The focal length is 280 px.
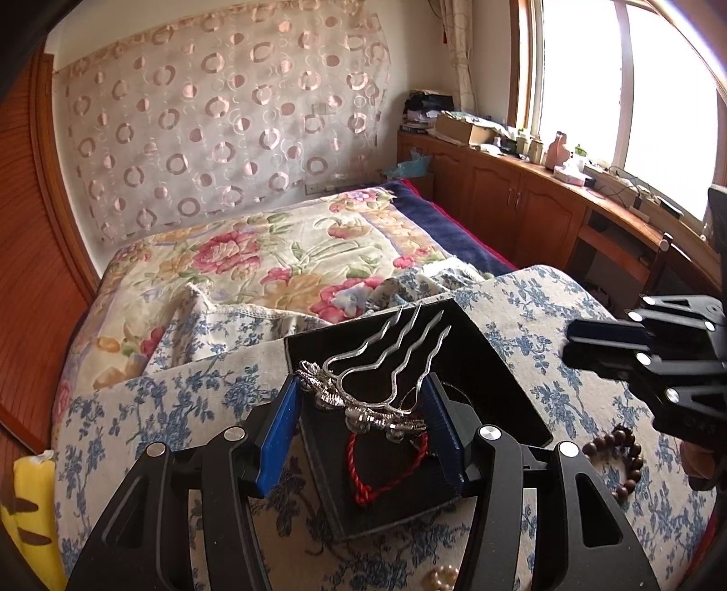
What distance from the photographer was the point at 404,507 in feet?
0.459

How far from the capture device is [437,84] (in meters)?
1.611

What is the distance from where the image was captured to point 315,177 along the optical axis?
5.990 ft

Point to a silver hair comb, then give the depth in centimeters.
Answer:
[367, 418], 10.5 centimeters

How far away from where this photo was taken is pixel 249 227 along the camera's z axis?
104.5 cm

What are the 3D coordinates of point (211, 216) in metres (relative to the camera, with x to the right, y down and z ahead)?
(-1.049, -0.644, 1.655)

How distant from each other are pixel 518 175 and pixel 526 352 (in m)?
1.294

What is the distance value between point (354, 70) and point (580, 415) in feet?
6.887

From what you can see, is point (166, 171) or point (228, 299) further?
point (166, 171)

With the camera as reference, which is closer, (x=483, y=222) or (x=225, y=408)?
(x=225, y=408)

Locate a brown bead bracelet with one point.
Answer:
(618, 459)

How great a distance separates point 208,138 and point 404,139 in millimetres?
1388

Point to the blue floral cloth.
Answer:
(536, 313)

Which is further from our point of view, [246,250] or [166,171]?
[166,171]

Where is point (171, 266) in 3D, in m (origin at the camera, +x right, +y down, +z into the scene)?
(-0.724, -0.163, 0.869)

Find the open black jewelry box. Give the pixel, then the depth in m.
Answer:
(495, 363), 0.164 m

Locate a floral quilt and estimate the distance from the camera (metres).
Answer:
[273,254], 0.897 metres

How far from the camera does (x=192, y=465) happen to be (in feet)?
0.196

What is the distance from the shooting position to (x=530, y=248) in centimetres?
122.6

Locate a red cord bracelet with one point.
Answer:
(386, 468)

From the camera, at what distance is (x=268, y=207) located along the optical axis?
5.984 feet

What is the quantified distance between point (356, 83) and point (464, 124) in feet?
2.631

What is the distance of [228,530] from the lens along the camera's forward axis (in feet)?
0.131
